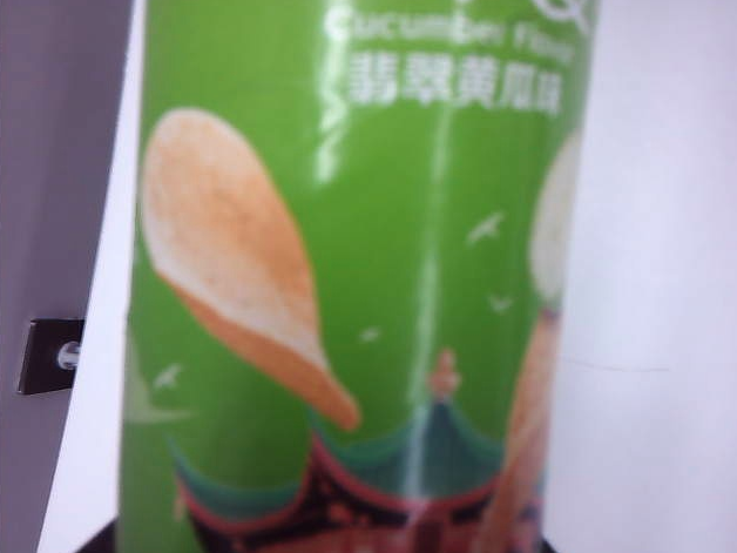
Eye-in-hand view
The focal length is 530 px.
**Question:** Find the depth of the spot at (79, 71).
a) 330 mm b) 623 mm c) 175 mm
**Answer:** b) 623 mm

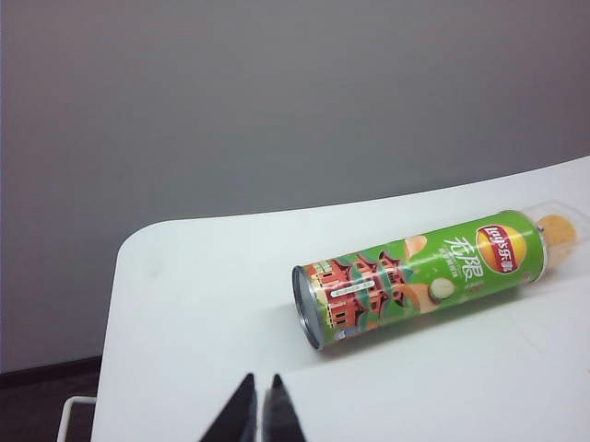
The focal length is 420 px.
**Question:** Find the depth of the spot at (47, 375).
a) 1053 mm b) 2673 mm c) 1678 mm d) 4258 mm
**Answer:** a) 1053 mm

